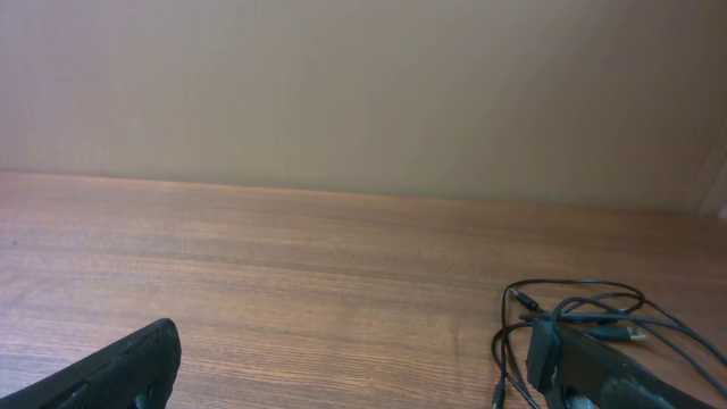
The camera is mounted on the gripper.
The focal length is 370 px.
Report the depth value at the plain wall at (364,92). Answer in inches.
Approx. 22.7 in.

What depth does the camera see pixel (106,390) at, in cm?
Approx. 6.8 cm.

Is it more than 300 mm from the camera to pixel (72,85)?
Yes.

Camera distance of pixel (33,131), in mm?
Approx. 654 mm.

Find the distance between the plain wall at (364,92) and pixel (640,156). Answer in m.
Approx. 0.451 m.

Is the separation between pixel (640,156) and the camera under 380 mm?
No.

